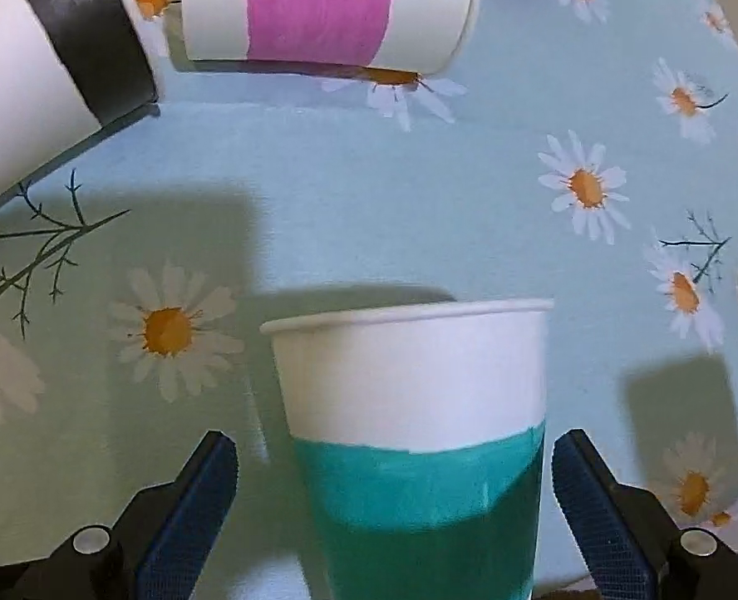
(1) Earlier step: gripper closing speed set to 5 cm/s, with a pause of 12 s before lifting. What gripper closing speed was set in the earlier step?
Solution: 5 cm/s
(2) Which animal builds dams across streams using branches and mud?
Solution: The beaver
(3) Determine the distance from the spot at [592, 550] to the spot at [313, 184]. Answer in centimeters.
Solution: around 13.9 cm
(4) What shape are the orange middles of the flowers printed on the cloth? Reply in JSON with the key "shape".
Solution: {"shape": "round"}
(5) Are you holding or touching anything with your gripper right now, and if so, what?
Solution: The gripper's jaws are open on either side of a white and teal paper cup, but they don't appear to be gripping it.
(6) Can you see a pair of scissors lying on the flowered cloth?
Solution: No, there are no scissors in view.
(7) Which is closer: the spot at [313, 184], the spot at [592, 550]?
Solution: the spot at [592, 550]
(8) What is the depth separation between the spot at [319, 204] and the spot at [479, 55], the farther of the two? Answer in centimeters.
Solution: around 3.9 cm
